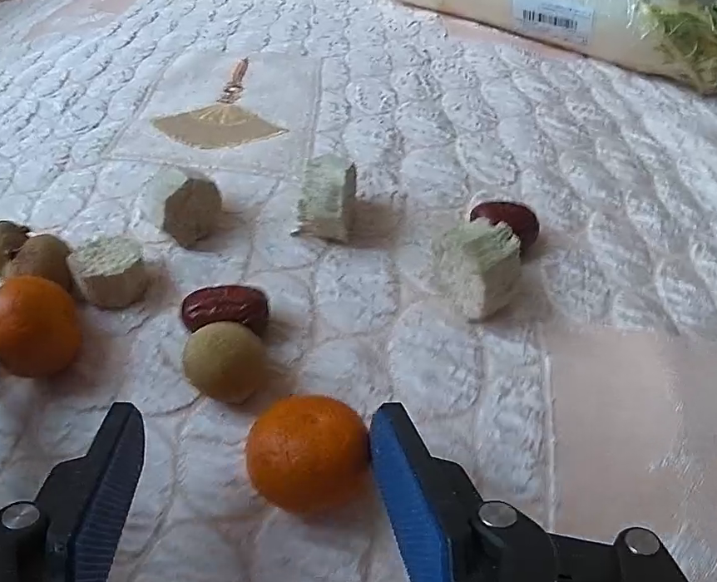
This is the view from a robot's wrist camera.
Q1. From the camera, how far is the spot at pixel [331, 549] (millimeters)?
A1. 123 millimeters

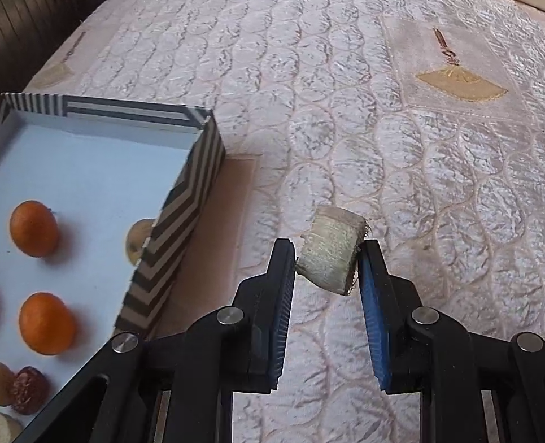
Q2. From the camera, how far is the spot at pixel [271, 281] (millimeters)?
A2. 99 millimeters

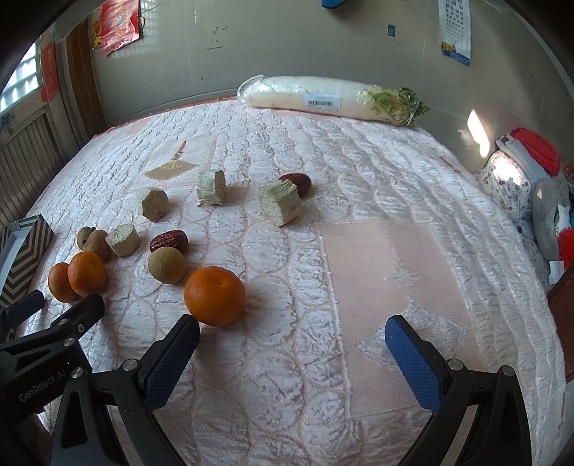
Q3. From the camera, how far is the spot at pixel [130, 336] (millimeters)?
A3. 106 millimeters

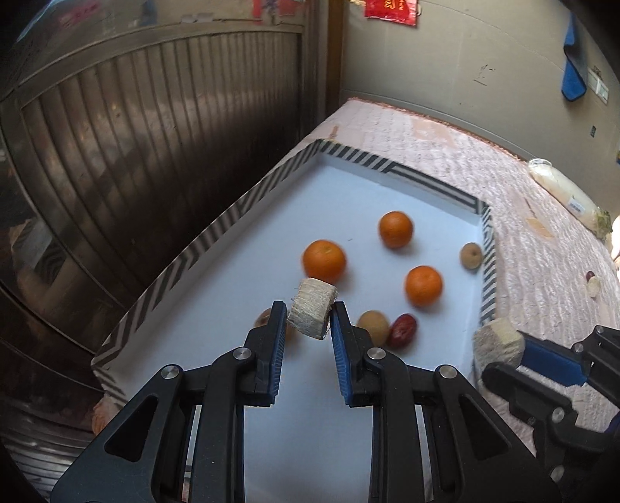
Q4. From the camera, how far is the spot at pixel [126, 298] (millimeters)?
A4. 228 millimeters

